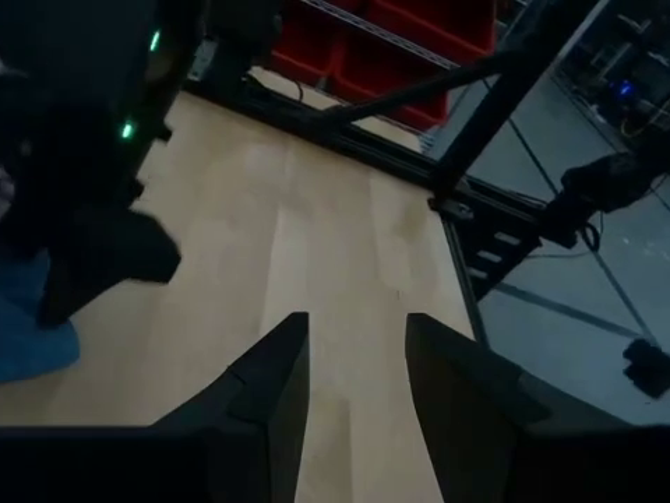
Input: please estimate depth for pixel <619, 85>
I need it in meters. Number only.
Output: 5.24
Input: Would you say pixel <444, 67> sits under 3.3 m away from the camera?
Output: Yep.
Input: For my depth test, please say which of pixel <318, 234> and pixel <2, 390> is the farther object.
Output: pixel <318, 234>
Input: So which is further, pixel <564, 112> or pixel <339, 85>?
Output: pixel <564, 112>
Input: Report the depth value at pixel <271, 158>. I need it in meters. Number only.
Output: 0.59
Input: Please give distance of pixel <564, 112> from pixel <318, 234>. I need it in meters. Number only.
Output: 5.46
